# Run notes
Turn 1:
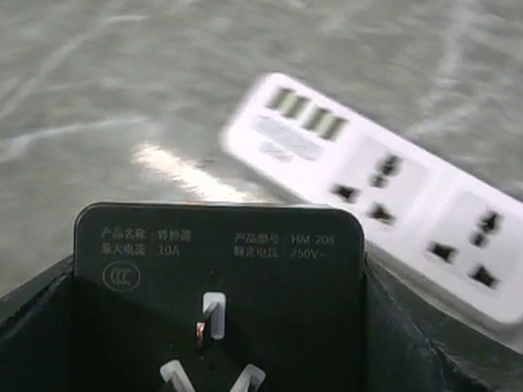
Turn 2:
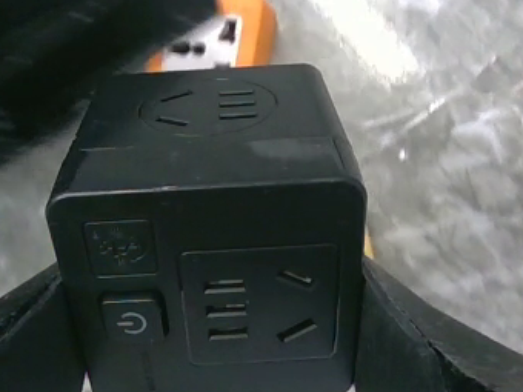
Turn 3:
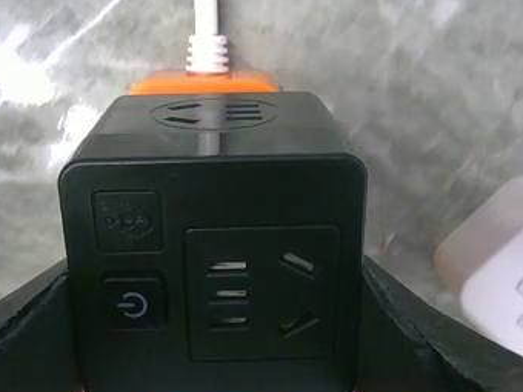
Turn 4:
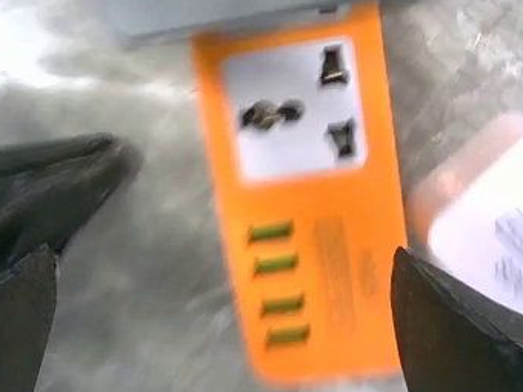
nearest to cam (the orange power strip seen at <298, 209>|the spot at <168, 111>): The orange power strip seen at <298, 209>
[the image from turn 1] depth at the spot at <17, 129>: 369 millimetres
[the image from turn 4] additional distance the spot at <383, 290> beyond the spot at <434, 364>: 53 millimetres
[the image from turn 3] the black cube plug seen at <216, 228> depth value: 117 millimetres
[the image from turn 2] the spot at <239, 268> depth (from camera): 116 millimetres
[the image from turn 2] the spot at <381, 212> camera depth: 287 millimetres
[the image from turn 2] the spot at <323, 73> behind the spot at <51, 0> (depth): 128 millimetres
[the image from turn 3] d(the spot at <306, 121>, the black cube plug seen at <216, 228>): 35 millimetres
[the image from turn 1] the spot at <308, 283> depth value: 121 millimetres
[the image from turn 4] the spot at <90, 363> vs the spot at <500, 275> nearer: The spot at <500, 275>
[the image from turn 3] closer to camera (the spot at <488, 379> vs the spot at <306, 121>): The spot at <488, 379>
